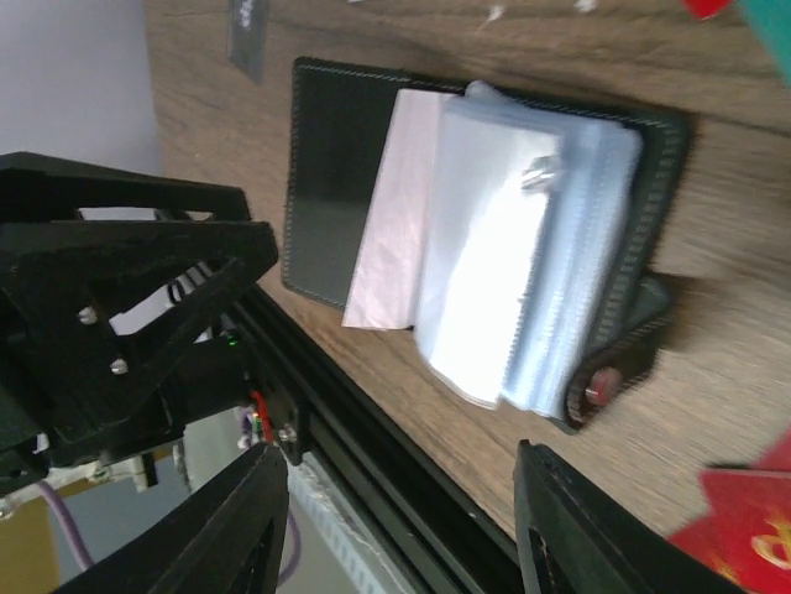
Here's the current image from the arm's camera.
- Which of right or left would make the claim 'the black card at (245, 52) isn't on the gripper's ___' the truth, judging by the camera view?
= right
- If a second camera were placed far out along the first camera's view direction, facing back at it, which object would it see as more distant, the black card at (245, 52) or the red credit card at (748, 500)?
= the red credit card
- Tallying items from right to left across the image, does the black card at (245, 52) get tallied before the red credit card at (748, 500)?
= no
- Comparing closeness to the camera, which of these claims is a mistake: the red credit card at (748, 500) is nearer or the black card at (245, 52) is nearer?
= the black card is nearer
